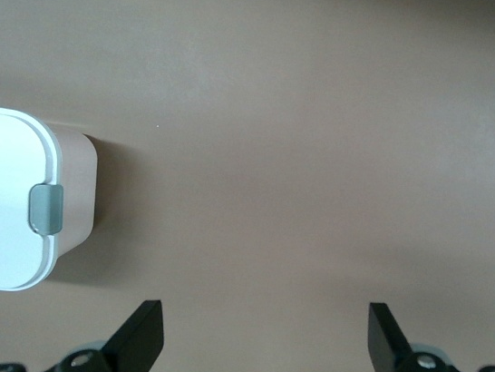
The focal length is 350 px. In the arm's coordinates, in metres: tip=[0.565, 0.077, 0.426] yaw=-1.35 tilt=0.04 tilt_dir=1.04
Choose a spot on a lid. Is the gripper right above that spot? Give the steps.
Lid: pixel (31, 191)
Going straight down, the gripper lands at: (290, 196)
Offset right in the picture ~ -0.328 m
Offset up in the picture ~ 0.028 m
Picture right, in the arm's axes = (cos(yaw), sin(yaw)) = (cos(-1.35), sin(-1.35)) = (0.219, -0.976)
Picture up, in the arm's axes = (-sin(yaw), cos(yaw)) = (0.976, 0.219)
Move = offset right * picture right + offset up * picture up = -0.328 * (0.219, -0.976) + 0.028 * (0.976, 0.219) = (-0.045, 0.326) m
Goal = tip + move = (0.565, 0.077) + (-0.045, 0.326) = (0.520, 0.403) m
Length of the move = sqrt((-0.045)**2 + 0.326**2) = 0.329 m
Lined up (within 0.02 m)? 0.329 >= 0.02, so no
